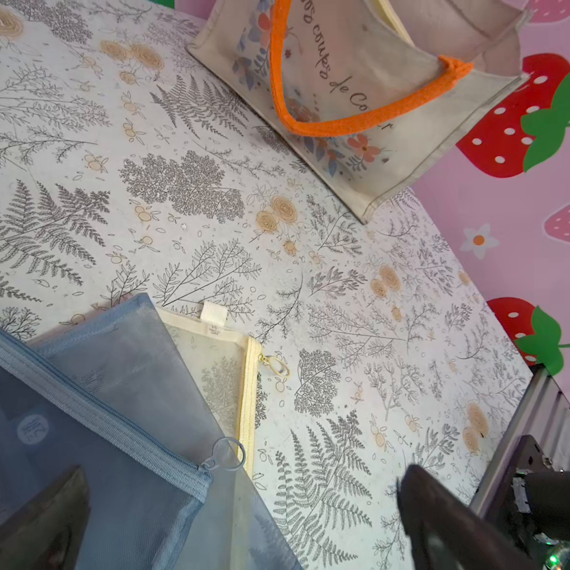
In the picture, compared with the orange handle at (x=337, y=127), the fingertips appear lower.
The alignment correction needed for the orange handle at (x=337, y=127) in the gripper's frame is 9.3 centimetres to the right and 8.5 centimetres up.
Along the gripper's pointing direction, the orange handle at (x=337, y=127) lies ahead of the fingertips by 31.3 centimetres.
